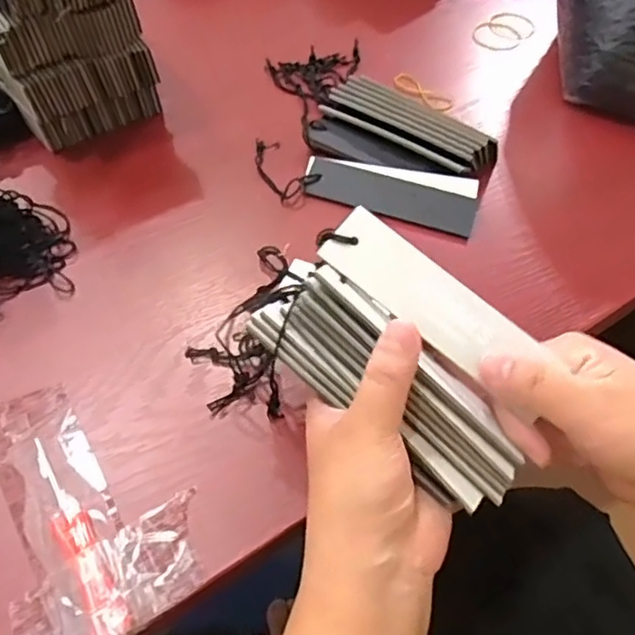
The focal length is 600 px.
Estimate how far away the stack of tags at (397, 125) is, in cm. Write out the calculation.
Endpoints: (331, 88), (495, 163)
Actual span ≈ 14.1 cm
Span in pixels = sqrt((495 - 331)^2 + (163 - 88)^2) = 180 px
Depth = focal length * actual span / span in pixels = 600 * 14.1 / 180 = 47.0 cm
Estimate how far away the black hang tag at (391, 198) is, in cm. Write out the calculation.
Endpoints: (308, 173), (475, 220)
Actual span ≈ 12.6 cm
Span in pixels = sqrt((475 - 308)^2 + (220 - 173)^2) = 173 px
Depth = focal length * actual span / span in pixels = 600 * 12.6 / 173 = 43.7 cm
